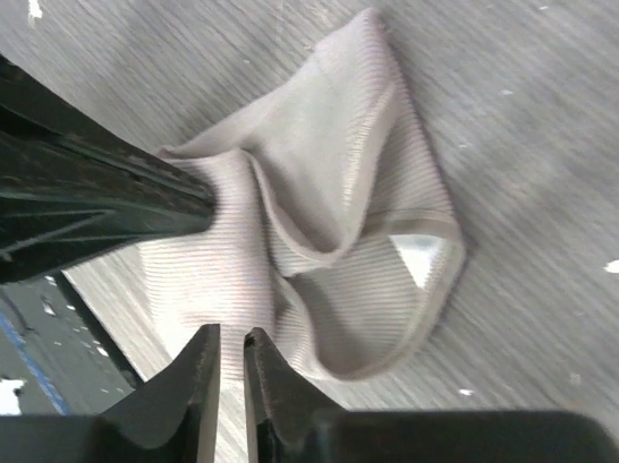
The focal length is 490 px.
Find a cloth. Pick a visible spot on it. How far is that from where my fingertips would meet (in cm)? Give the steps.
Where the fingertips would meet: at (228, 337), depth ≈ 14.9 cm
Cloth: at (323, 263), depth ≈ 16.5 cm
Ahead = object depth − fingertip depth = 16.5 − 14.9 = 1.6 cm
Right of the fingertips ≈ 3.2 cm
Down from the fingertips ≈ -2.3 cm
Distance = √(ahead² + right² + down²) = √(1.6² + 3.2² + (-2.3)²) = 4.3 cm
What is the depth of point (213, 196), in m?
0.18
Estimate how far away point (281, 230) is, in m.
0.17
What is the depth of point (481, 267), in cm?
16.1
